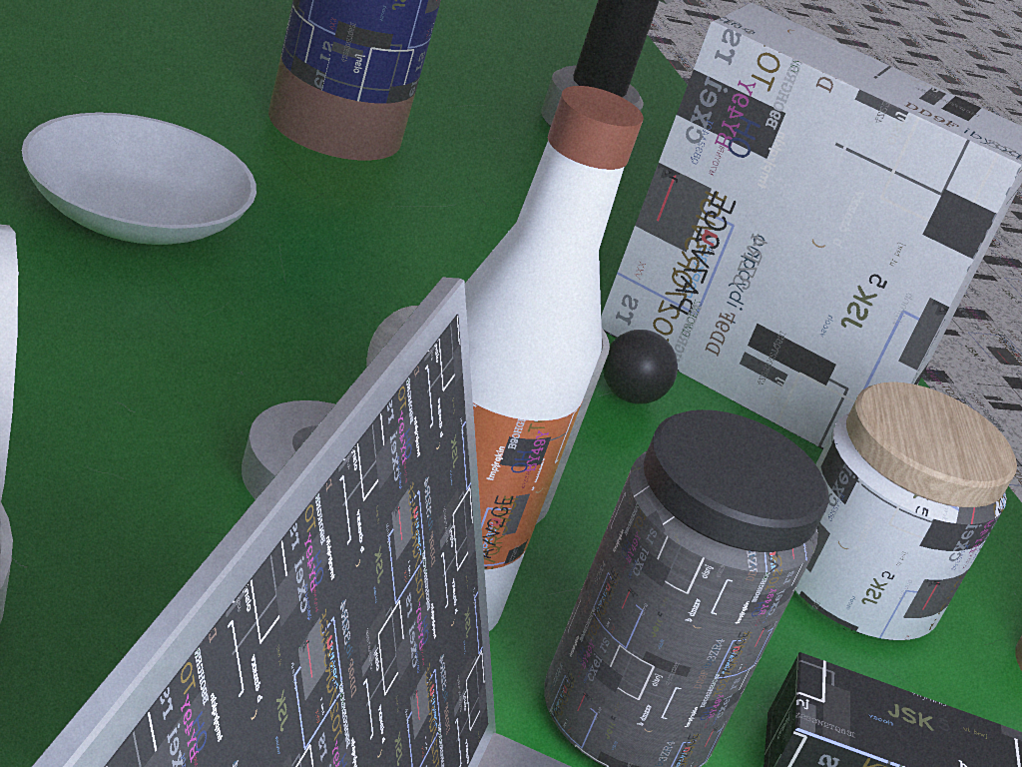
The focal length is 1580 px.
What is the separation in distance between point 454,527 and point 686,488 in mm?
84

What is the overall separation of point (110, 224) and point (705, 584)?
0.393 meters

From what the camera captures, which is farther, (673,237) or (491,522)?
(673,237)

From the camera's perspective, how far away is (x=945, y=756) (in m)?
0.621

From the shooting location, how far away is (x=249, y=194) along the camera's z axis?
0.858 m

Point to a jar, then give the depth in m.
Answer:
[685,590], 0.560 m

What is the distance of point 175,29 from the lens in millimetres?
1078

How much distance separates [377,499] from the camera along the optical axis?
456 millimetres

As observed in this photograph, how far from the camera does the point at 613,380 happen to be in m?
0.829

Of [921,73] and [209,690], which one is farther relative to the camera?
[921,73]

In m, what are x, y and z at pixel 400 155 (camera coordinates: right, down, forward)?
(-0.071, -0.147, 1.016)

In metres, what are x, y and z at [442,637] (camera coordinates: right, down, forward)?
(-0.023, 0.085, 0.525)

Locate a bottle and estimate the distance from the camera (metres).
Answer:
(541, 324), 0.572 metres

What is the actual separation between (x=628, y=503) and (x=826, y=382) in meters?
0.304

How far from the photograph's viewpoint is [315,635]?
0.420 metres

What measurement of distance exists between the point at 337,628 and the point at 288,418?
28.7 cm

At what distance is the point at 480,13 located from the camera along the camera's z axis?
127.7cm

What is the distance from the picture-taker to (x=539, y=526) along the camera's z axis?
73.2cm

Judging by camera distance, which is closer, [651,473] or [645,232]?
[651,473]
